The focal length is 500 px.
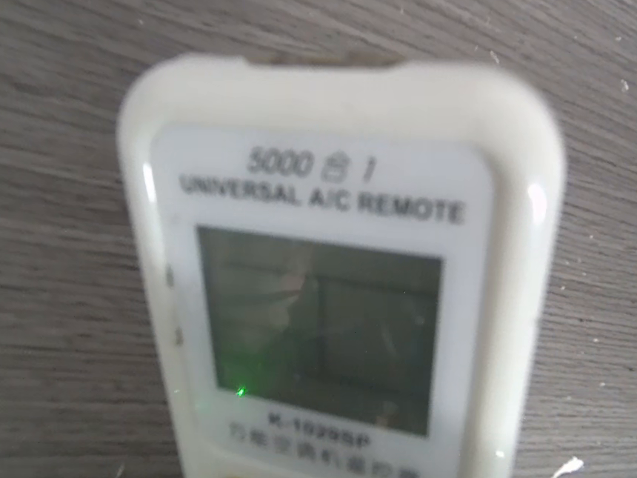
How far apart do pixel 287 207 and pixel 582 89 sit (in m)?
0.152

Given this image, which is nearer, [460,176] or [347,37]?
[460,176]

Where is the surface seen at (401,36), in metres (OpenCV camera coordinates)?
(0.023, -0.051, 0.137)

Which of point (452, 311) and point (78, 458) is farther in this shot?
point (78, 458)

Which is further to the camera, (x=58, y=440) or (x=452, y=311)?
(x=58, y=440)

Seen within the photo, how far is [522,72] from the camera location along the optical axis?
0.156m

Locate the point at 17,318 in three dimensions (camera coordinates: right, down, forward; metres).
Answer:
(-0.059, 0.015, 0.099)

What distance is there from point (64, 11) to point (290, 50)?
0.048m

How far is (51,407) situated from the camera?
0.100 m

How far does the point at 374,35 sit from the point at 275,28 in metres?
0.028

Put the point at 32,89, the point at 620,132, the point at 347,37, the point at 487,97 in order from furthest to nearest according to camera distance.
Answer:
1. the point at 620,132
2. the point at 347,37
3. the point at 32,89
4. the point at 487,97

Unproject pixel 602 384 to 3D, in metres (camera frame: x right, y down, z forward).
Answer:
(0.101, 0.048, 0.170)

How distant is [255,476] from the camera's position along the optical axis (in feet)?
0.236

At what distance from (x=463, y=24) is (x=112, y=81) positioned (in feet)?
0.320

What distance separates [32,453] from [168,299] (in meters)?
0.060

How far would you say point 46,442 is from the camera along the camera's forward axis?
0.100 metres

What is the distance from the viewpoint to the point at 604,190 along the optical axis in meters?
0.172

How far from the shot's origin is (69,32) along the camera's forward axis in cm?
10.4

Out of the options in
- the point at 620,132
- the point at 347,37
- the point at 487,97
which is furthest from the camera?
the point at 620,132

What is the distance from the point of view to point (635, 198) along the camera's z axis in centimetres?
17.8

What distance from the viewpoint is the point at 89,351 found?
10.4 centimetres

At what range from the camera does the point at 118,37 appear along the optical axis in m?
0.108

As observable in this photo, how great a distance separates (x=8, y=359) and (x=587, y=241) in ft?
0.554
